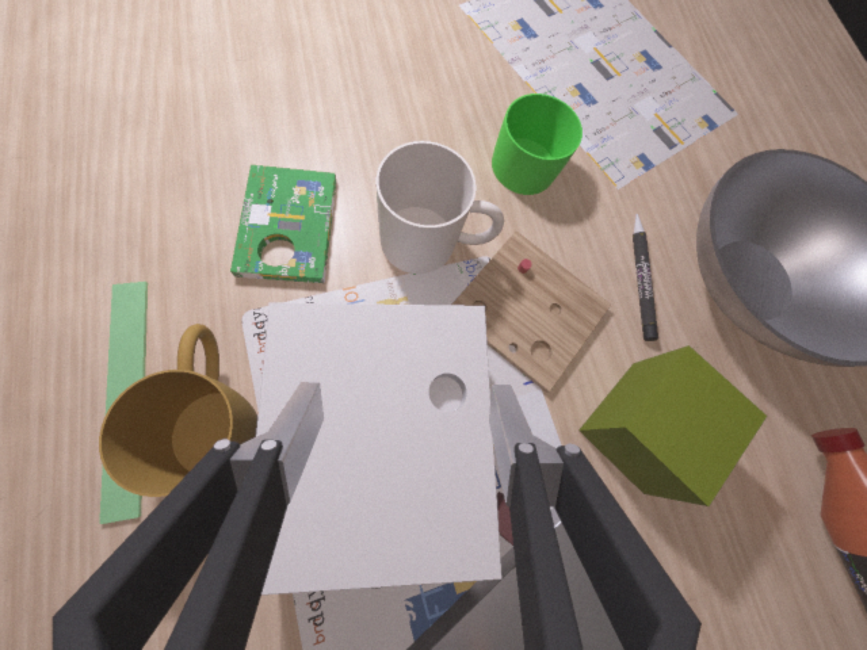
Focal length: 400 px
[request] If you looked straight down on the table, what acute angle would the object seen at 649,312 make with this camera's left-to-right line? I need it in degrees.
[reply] 87°
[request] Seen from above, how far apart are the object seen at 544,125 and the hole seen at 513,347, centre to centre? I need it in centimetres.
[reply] 20.3 centimetres
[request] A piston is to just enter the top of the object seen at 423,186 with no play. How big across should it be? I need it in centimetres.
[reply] 7.2 centimetres
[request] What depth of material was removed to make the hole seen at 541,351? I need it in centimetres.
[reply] 0.7 centimetres
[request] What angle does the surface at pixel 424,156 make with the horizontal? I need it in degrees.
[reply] 89°
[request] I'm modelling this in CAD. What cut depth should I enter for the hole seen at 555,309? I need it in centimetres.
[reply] 0.5 centimetres
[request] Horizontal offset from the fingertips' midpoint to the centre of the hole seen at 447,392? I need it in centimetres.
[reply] 3.6 centimetres
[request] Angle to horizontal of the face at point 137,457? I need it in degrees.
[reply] 87°
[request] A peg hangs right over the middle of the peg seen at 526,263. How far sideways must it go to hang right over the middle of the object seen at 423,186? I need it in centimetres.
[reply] 10.4 centimetres
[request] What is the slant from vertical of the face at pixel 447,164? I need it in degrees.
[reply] 1°
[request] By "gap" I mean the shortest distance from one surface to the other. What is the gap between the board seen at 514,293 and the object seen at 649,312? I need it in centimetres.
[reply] 3.2 centimetres
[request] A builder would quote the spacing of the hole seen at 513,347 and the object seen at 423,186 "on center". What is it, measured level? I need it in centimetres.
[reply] 13.7 centimetres
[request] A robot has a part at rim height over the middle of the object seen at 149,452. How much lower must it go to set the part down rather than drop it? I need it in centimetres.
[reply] 7.4 centimetres
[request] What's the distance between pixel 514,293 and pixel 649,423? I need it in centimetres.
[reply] 15.4 centimetres
